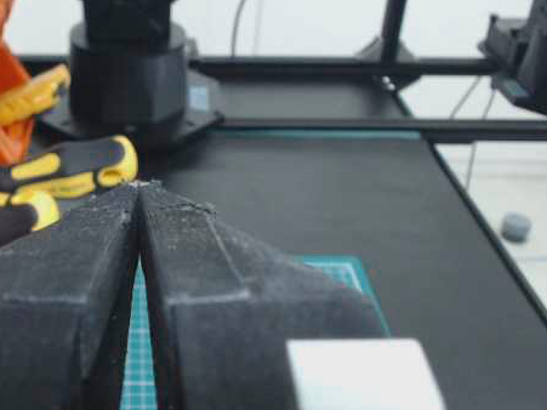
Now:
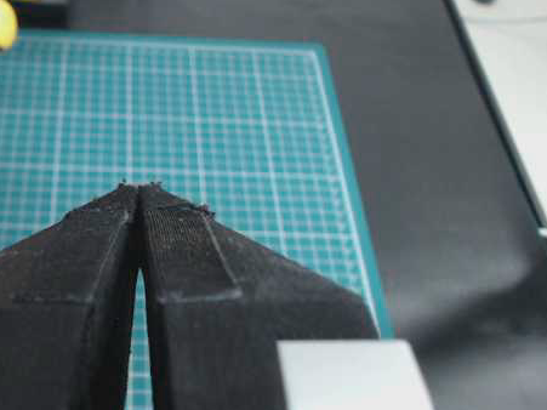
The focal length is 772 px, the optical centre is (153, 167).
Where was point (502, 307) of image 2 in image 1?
out of view
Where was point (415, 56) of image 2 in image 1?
[452, 263]
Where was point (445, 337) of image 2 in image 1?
out of view
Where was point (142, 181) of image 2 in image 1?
hidden
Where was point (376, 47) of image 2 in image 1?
[411, 257]
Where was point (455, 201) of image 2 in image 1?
[518, 402]
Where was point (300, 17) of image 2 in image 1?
[332, 233]
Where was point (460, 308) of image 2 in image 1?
out of view
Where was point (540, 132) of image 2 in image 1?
out of view
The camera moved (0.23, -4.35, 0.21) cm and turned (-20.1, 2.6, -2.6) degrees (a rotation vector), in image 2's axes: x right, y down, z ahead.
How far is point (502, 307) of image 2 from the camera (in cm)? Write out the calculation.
In image 1: out of view, so can't triangulate
Estimated depth ≈ 48.4 cm
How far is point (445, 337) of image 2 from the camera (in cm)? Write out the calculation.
In image 1: out of view, so can't triangulate
Estimated depth ≈ 46.7 cm
